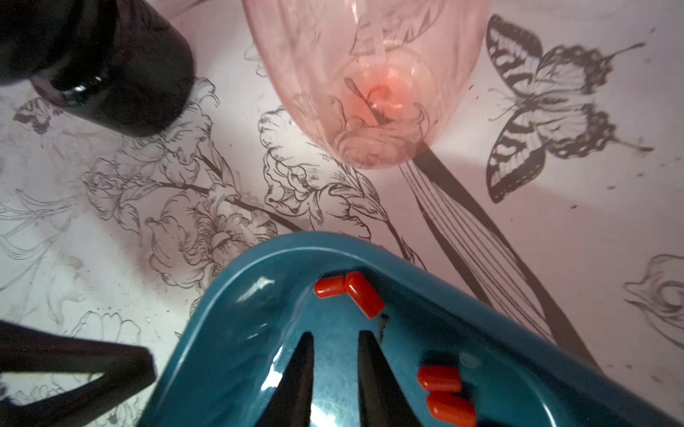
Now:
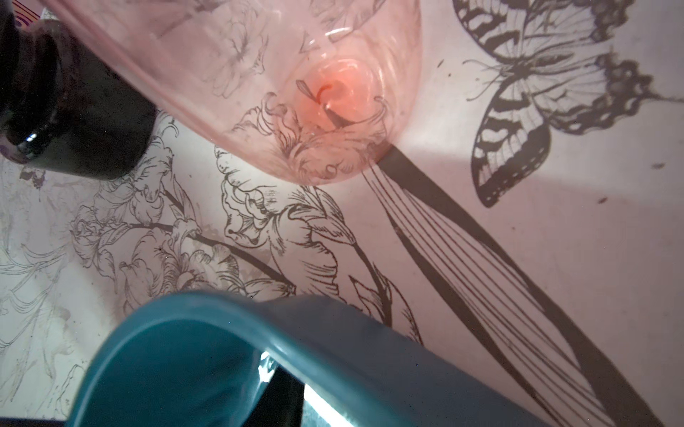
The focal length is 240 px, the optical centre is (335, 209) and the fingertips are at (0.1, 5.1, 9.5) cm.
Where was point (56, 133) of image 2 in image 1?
[104, 86]
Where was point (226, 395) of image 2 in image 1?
[270, 332]
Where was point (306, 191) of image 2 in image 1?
[347, 173]
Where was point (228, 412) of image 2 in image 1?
[268, 349]
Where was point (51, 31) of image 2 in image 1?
out of view
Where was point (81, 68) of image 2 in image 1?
[137, 27]
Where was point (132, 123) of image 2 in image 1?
[170, 85]
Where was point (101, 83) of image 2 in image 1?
[152, 42]
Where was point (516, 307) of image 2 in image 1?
[507, 276]
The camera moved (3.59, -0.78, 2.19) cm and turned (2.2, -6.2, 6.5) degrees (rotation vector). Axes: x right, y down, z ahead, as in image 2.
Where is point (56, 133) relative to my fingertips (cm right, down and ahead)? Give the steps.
Same point in image 1: (104, 86)
Lens distortion: small
Corrected for the turn = (104, 86) rotated by (-2.2, 6.2, -6.5) degrees = (142, 130)
Shift in x = 142 - 56 = 86 px
Pixels from centre = 142 - 335 = -193 px
Depth = (focal length * move right - pixels from centre * move ahead) / shift = (240 * 3.59 - (-193) * 2.19) / 86 = (861.6 - (-422.67)) / 86 = 1284.27 / 86 = 14.9 cm
Right of the camera ~ -17.4 cm
Down from the camera ~ -4.4 cm
Offset = (right, down, depth) - fingertips = (-17.4, -4.4, 14.9) - (0.1, 5.1, 9.5) = (-17.5, -9.5, 5.4) cm
Between the fingers? no
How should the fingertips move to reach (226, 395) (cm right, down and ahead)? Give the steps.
Same point in image 1: (270, 332)
Lens distortion: small
Corrected for the turn = (270, 332) rotated by (-2.2, 6.2, -6.5) degrees = (311, 346)
Shift in x = 311 - 226 = 85 px
Pixels from centre = 311 - 335 = -24 px
Depth = (focal length * move right - pixels from centre * move ahead) / shift = (240 * 3.59 - (-24) * 2.19) / 85 = (861.6 - (-52.56)) / 85 = 914.16 / 85 = 10.8 cm
Right of the camera ~ -4.9 cm
Down from the camera ~ 7.9 cm
Offset = (right, down, depth) - fingertips = (-4.9, 7.9, 10.8) - (0.1, 5.1, 9.5) = (-5.0, 2.8, 1.3) cm
Between the fingers? no
